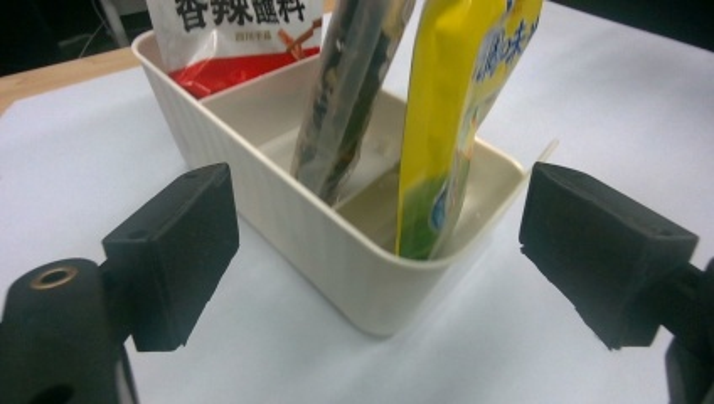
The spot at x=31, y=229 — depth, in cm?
23.7
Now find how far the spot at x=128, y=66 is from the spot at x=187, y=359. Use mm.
371
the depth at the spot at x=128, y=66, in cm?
41.4
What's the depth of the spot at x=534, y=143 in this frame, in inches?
13.0
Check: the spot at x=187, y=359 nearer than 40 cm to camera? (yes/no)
Yes.
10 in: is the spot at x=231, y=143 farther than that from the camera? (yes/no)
No.
